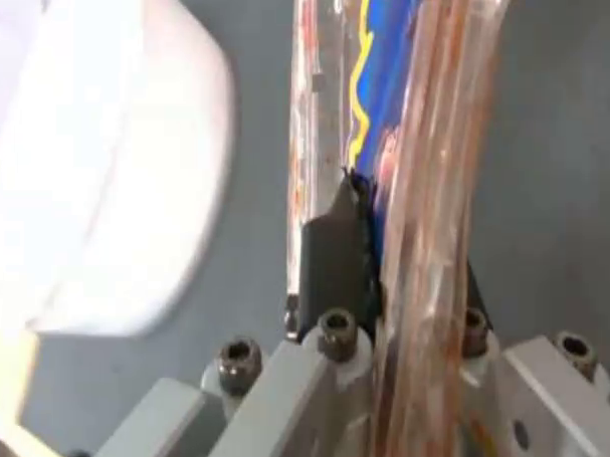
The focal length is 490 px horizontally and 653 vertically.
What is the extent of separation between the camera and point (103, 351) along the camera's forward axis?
0.413 m

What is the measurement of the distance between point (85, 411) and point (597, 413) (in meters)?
0.415

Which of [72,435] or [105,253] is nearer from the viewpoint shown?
[105,253]

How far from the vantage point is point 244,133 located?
0.333 metres

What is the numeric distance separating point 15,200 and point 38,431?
174 millimetres

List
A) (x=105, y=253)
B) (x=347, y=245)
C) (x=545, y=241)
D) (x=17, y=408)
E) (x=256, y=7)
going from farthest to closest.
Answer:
(x=17, y=408)
(x=256, y=7)
(x=105, y=253)
(x=545, y=241)
(x=347, y=245)

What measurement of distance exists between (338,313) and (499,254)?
0.363ft

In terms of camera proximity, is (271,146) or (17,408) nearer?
(271,146)

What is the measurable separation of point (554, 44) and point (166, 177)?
0.207 meters

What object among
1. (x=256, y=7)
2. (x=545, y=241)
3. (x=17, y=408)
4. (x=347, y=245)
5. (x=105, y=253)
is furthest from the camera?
(x=17, y=408)

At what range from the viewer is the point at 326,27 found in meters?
0.150

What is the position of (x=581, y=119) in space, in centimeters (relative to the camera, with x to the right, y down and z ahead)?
(10.3, -3.1, 17.6)

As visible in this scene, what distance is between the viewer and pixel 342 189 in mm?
136

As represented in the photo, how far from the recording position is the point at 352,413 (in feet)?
0.312

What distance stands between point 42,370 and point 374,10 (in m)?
0.479

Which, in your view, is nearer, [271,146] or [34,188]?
[271,146]

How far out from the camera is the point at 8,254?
1.264 feet

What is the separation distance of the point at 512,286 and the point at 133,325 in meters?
0.246

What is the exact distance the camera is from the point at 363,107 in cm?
13.8

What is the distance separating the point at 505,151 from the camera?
0.195 m

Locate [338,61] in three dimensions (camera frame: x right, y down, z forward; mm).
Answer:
(10, -38, 149)

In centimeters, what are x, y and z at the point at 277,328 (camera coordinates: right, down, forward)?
(-1.5, 4.1, 26.9)

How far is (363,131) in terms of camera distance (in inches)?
5.39
